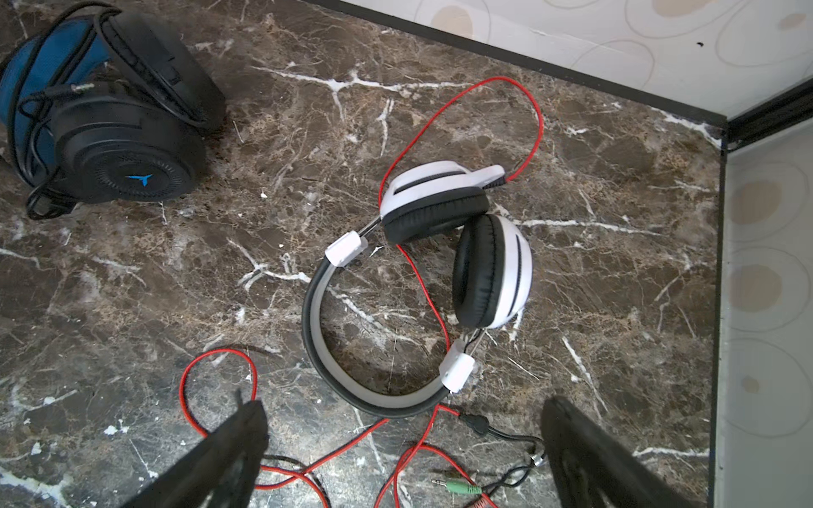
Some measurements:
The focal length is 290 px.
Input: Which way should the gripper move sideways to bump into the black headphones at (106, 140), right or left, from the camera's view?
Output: Left.
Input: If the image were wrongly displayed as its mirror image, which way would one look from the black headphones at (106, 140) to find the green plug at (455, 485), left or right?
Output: Left.
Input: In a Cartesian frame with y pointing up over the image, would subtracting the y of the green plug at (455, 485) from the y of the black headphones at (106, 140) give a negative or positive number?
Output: Positive.
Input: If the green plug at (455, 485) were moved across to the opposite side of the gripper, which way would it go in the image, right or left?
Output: Left.
